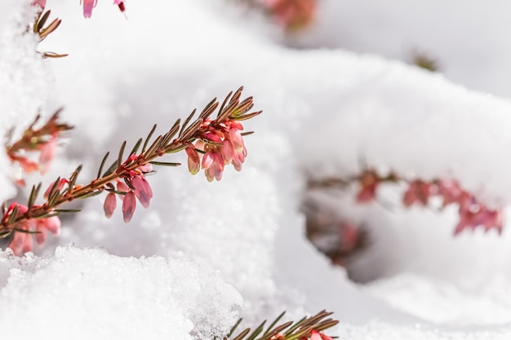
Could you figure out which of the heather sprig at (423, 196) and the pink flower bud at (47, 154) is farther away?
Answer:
The heather sprig
